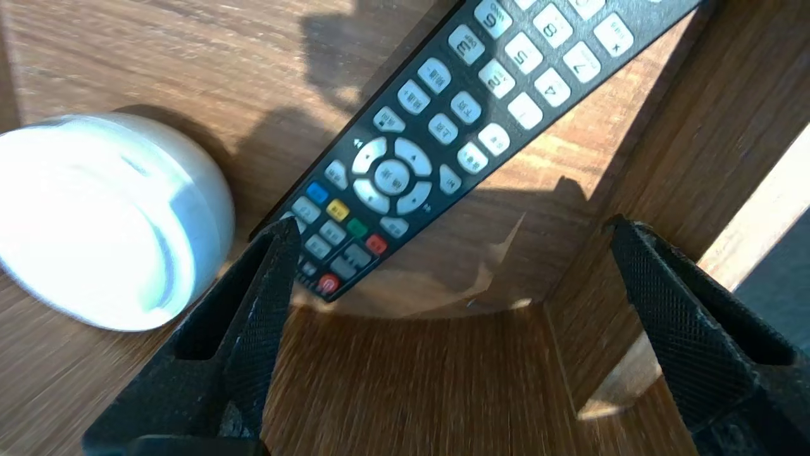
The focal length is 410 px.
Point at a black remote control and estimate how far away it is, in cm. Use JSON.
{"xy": [469, 108], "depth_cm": 13.1}
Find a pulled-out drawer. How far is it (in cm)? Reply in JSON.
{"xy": [670, 145], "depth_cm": 12.9}
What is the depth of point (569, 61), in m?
0.12
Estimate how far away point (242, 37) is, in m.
0.15
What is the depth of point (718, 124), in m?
0.11
